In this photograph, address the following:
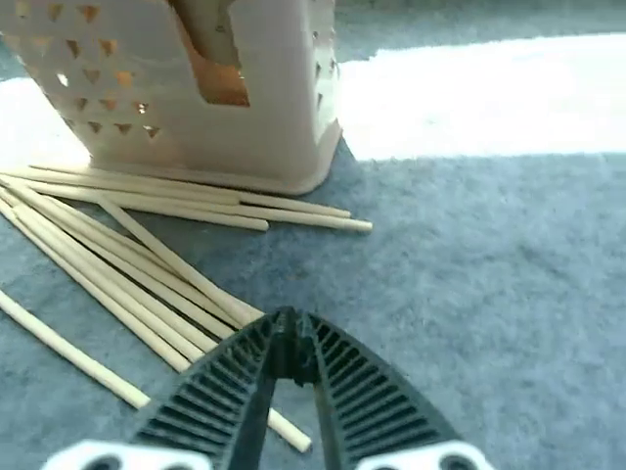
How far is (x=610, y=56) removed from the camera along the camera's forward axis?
0.283 metres

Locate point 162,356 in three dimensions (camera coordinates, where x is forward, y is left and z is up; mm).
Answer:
(187, 68, -51)

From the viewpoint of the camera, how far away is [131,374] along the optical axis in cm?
18.5

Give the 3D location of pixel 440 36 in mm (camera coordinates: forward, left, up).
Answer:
(310, -82, 139)

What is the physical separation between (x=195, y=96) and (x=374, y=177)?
10.0 cm

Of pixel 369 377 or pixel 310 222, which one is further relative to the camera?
pixel 310 222

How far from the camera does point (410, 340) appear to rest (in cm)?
18.6

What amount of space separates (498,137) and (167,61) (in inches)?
6.98

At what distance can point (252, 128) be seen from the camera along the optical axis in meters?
0.204

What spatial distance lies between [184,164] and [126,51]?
6.7 centimetres

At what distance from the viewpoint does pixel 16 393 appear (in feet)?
0.603

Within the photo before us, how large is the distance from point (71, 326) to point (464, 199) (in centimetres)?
19.7

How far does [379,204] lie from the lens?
22.9 centimetres

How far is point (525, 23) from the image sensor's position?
12.25 inches

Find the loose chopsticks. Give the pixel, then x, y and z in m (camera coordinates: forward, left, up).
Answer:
(128,279), at (0.210, 0.093, -0.021)

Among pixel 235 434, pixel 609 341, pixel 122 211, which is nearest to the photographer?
pixel 235 434

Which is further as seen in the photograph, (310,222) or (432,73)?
(432,73)

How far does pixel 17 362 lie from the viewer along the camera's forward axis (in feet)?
0.628
